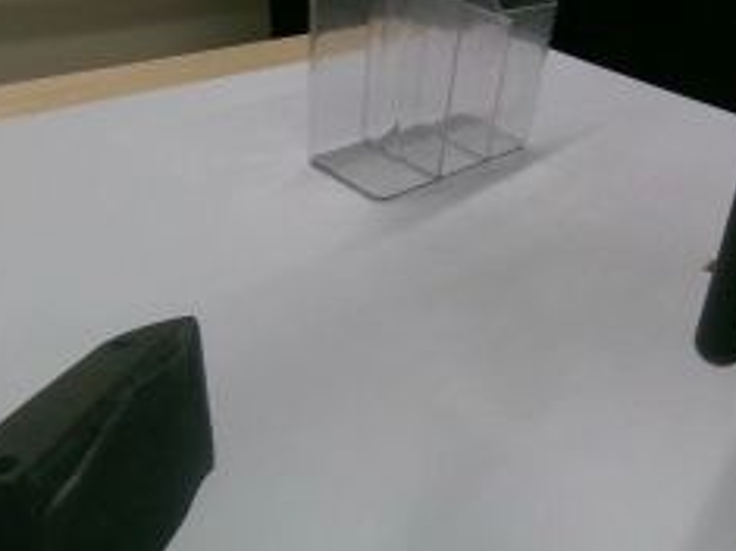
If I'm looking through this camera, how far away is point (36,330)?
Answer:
9.5 inches.
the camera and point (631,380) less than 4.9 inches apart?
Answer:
No.
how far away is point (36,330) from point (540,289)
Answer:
7.4 inches.
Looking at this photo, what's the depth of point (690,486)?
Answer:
7.8 inches.
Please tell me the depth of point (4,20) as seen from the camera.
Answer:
56.1 inches.
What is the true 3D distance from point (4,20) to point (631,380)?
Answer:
60.1 inches.
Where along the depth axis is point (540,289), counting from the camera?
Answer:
11.1 inches.
